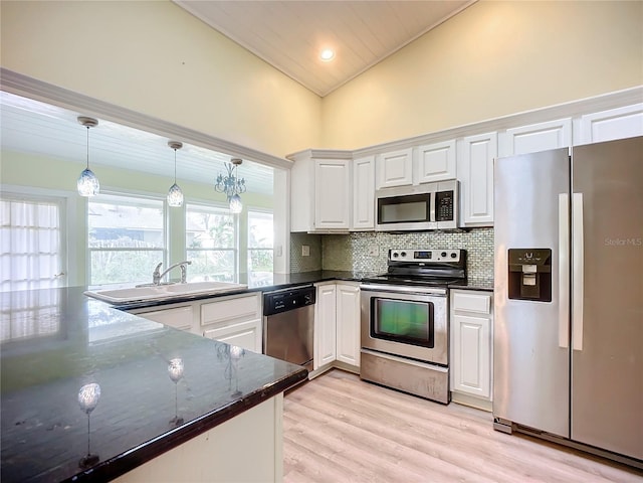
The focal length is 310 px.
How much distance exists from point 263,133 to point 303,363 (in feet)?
7.47

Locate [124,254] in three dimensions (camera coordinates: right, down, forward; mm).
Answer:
(-2712, 173, 4309)

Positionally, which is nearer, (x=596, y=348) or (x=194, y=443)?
(x=194, y=443)

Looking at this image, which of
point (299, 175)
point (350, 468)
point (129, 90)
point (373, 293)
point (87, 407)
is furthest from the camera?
point (299, 175)

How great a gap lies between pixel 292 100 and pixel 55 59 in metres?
2.18

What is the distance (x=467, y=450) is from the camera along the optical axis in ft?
6.18

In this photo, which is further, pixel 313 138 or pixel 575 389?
pixel 313 138

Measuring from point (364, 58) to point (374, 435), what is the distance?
3565 mm

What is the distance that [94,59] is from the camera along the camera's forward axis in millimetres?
2031

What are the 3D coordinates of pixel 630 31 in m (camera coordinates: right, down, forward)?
(2.23, -1.51, 2.26)

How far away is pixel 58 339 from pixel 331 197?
2606 mm

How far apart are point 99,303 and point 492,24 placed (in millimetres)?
3715

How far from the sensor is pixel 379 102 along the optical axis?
352cm

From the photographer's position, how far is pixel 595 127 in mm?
2111

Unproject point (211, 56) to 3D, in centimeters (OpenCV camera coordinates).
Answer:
(-96, -160, 273)

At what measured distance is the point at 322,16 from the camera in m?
2.80

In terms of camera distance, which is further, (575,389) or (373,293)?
(373,293)

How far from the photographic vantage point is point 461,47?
2990mm

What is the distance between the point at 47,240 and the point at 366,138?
3.86 meters

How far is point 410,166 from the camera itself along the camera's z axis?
9.48ft

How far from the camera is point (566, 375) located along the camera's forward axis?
1.85 m

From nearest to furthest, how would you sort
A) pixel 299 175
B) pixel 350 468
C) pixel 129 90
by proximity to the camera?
pixel 350 468
pixel 129 90
pixel 299 175

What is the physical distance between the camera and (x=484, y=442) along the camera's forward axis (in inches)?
77.4
